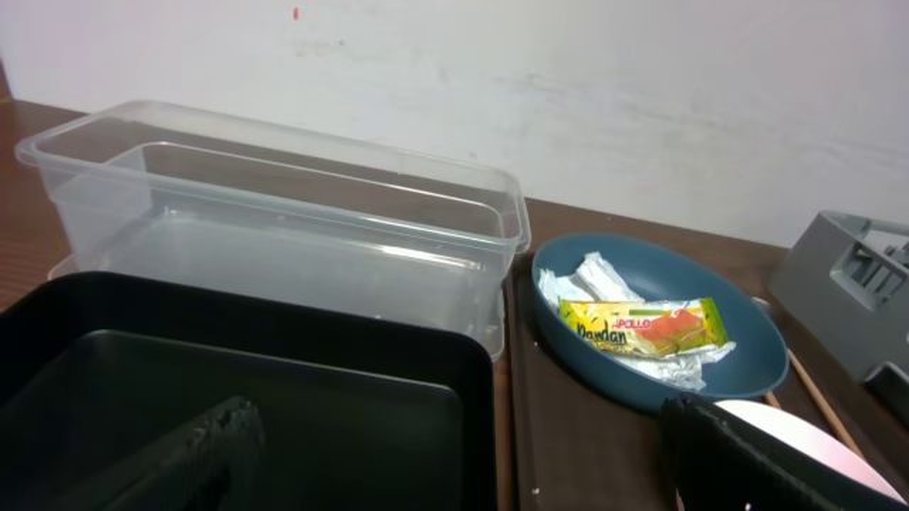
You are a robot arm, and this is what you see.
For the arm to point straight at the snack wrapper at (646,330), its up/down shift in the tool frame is 14.3 centimetres down.
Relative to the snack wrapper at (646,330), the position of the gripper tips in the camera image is lower.
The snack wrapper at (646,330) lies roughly 31.5 centimetres from the fingertips.
